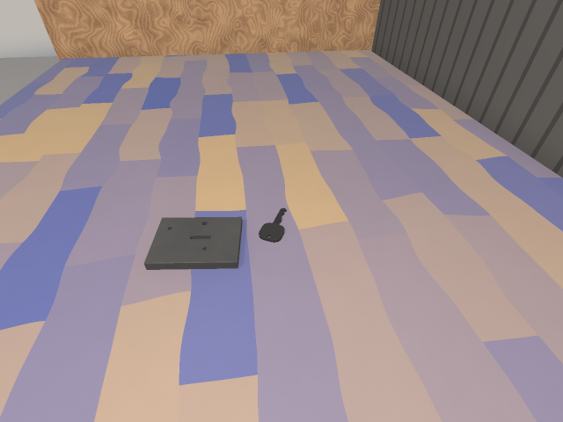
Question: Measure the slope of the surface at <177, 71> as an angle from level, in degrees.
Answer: around 0 deg

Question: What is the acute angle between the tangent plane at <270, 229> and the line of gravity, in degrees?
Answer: around 90 deg

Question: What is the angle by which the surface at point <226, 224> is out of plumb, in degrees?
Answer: around 90 deg

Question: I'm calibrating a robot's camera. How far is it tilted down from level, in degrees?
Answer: around 40 deg

